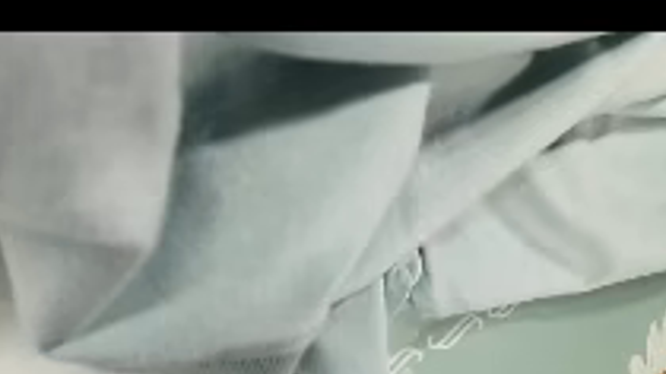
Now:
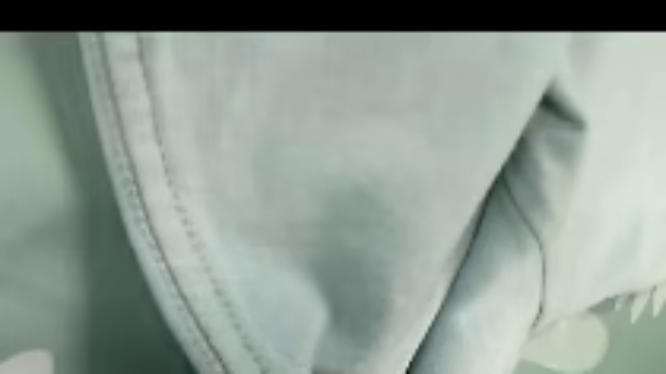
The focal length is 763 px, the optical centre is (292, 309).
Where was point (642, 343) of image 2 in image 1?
out of view
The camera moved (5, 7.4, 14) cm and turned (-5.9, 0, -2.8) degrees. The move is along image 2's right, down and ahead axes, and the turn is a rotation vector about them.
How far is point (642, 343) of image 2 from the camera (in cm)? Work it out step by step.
Match in image 1: out of view, so can't triangulate
Estimated depth: about 32.2 cm
